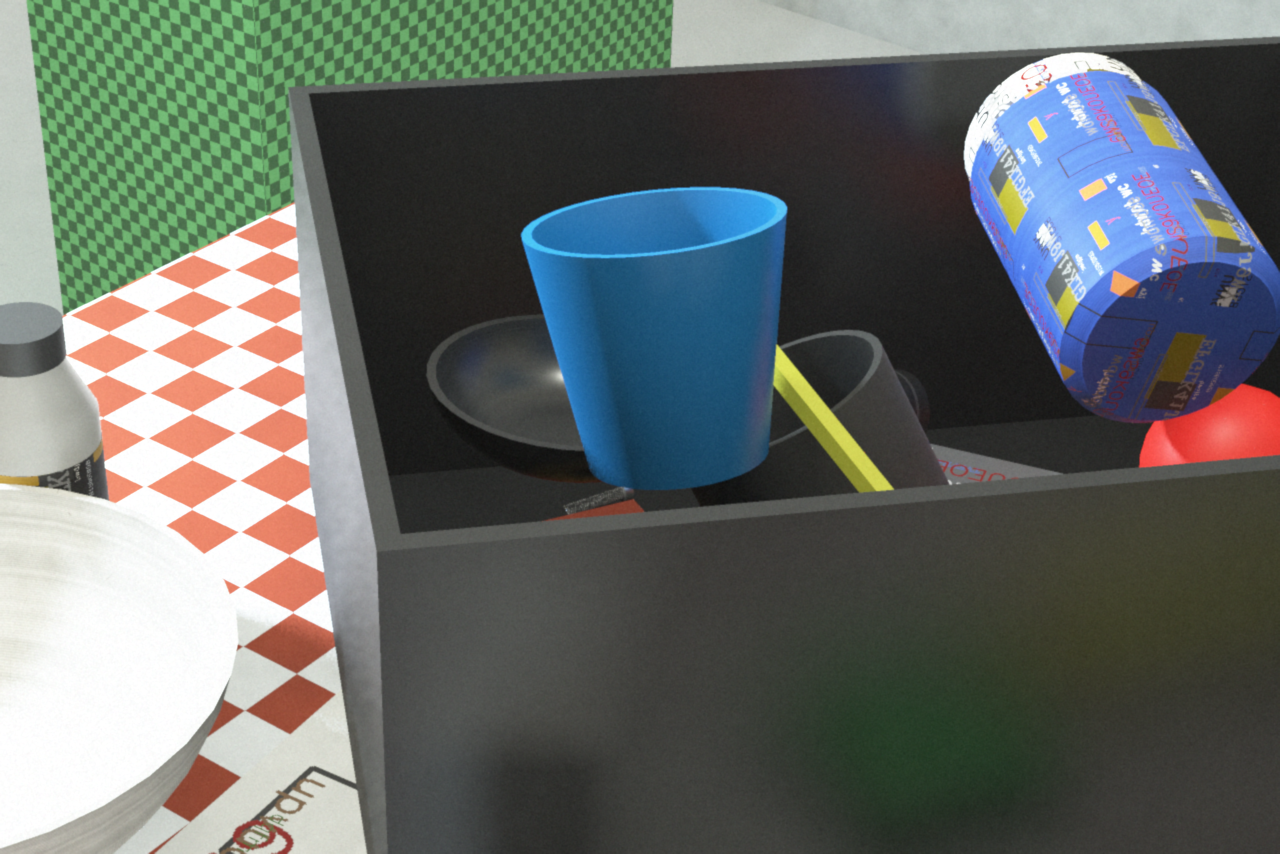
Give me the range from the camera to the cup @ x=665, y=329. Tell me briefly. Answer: The cup @ x=665, y=329 sits 632 mm from the camera.
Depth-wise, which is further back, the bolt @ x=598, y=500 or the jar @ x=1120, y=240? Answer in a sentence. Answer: Of the pair the bolt @ x=598, y=500 and the jar @ x=1120, y=240, the one farther out is the bolt.
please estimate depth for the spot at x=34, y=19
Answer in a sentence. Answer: The image puts the spot at x=34, y=19 at a depth of 2408 mm.
